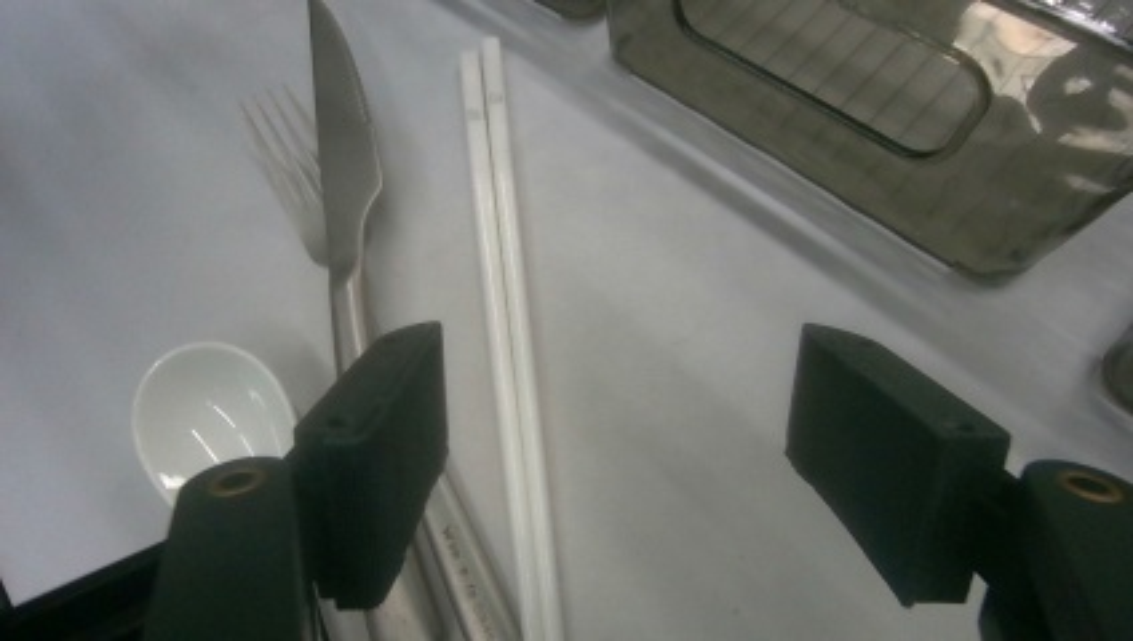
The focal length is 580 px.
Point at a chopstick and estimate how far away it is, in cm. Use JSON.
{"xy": [482, 73], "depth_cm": 21.8}
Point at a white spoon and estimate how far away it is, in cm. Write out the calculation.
Position in the image: (215, 415)
Endpoints: (135, 443), (277, 380)
Span in pixels = √((277 - 135)² + (443 - 380)²) = 155 px
Physical span ≈ 4.1 cm
Depth = focal length · physical span / span in pixels = 580 · 4.1 / 155 = 15.3 cm
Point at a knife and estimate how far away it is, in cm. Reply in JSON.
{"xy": [348, 140], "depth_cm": 19.2}
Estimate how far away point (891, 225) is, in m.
0.168
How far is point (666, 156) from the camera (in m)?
0.194
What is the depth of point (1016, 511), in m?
0.063
